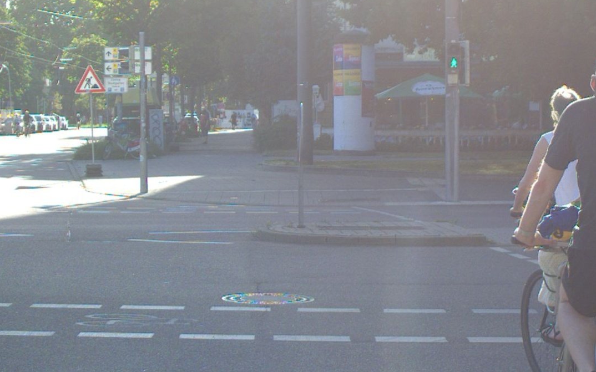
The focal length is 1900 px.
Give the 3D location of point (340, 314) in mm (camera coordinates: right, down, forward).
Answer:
(331, 996, 14869)

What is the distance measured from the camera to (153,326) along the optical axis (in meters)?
13.9

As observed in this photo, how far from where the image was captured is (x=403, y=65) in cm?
7772

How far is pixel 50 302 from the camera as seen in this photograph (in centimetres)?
1522

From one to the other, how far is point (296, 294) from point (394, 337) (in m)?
3.09

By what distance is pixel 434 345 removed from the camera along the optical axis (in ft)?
42.9

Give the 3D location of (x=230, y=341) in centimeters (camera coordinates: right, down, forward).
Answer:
(-46, 106, 1307)

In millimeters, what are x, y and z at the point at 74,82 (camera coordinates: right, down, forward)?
(-5944, -2720, 50409)

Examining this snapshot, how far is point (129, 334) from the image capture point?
13.4m

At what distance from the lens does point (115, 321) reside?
1415 centimetres

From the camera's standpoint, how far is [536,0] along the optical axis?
1638 inches

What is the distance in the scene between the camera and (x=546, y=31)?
1728 inches

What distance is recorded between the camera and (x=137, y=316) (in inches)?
572
